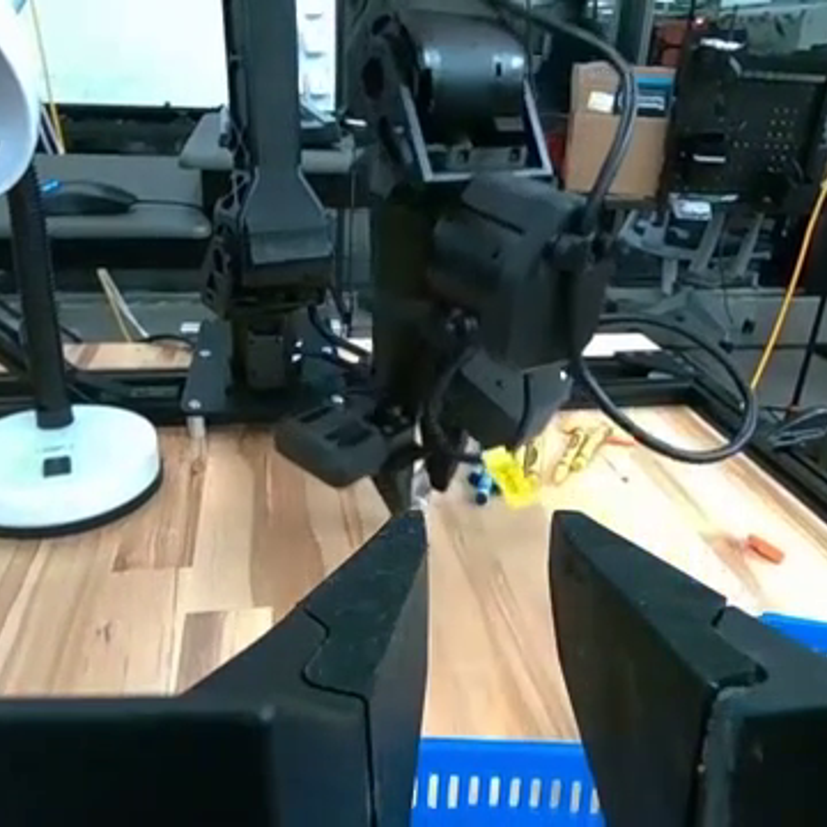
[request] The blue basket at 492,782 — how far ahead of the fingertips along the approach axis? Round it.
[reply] 10 centimeters
